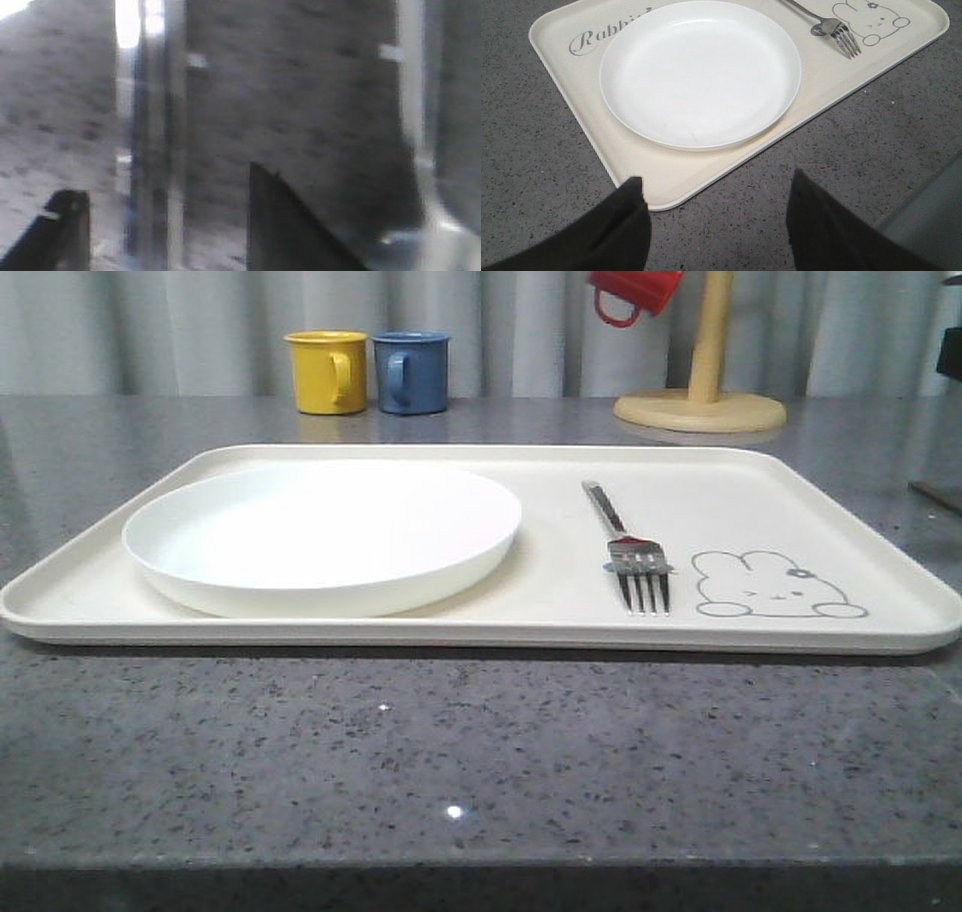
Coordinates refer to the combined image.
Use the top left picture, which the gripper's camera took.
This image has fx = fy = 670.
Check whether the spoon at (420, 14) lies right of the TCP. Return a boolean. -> True
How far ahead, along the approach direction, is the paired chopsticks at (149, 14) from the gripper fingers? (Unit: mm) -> Around 29 mm to go.
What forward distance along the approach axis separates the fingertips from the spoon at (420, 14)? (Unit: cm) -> Close to 3.3 cm.
